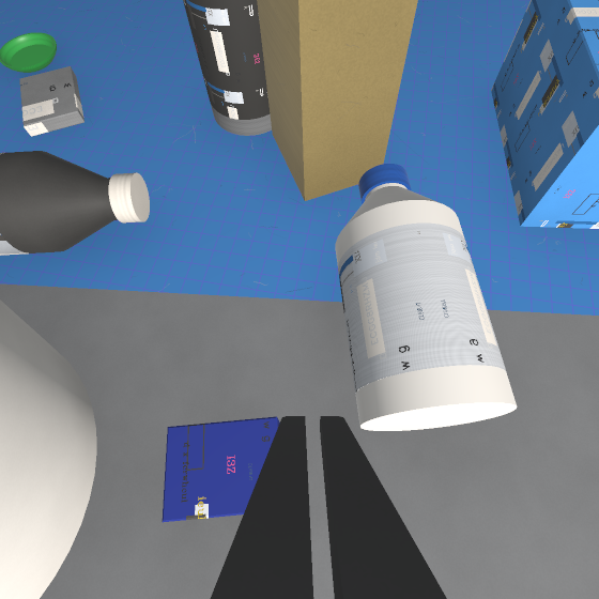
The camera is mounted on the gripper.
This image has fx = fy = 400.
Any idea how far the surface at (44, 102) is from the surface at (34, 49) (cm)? 9.3
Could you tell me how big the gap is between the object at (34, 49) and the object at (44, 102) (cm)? 1.6
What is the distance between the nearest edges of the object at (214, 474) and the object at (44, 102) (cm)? 26.8
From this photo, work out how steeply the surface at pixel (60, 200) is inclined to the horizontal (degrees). 46
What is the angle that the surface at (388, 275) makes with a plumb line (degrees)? 62
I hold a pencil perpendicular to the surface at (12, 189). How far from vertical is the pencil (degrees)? 26
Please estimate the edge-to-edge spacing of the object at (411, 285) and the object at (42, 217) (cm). 12.3
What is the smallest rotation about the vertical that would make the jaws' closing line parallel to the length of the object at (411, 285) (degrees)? 86
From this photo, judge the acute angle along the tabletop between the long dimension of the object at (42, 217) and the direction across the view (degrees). 3
